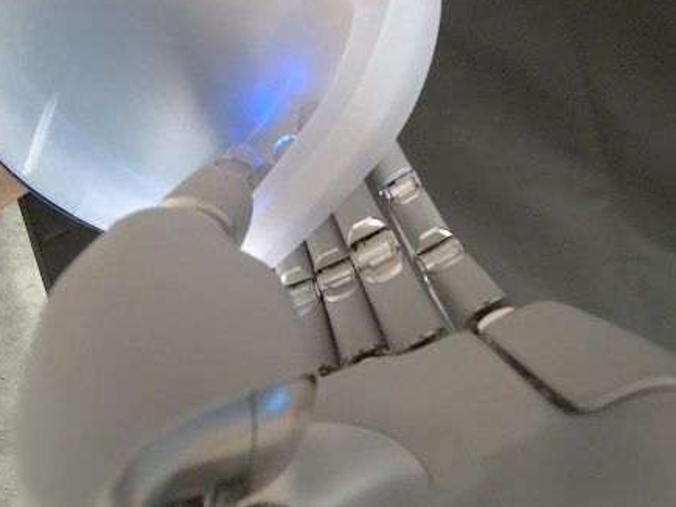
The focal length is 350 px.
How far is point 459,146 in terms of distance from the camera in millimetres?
479

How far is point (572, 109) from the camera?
0.431 meters

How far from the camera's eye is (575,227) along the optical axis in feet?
1.428

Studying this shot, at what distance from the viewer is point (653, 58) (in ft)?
1.324

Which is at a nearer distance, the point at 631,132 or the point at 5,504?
the point at 631,132

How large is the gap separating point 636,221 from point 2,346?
3.930ft

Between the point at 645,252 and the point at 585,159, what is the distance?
118mm

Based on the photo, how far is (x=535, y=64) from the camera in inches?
17.46

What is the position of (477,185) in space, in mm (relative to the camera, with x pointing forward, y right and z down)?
(474, 185, -82)

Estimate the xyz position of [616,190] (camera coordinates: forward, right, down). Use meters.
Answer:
(0.419, 0.319, -0.066)

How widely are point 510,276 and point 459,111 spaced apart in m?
0.211

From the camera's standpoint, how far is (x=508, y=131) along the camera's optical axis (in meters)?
0.457

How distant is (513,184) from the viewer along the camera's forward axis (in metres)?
0.458

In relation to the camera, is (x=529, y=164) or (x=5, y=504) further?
(x=5, y=504)

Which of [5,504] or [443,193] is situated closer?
[443,193]

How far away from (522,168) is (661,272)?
18.1 cm

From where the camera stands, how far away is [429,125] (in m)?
0.492

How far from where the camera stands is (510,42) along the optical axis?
0.452 metres

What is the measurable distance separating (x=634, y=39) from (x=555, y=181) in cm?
15.2

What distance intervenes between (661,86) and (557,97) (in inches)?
3.74

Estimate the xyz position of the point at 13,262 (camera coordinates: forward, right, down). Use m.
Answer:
(0.808, -0.798, 0.020)
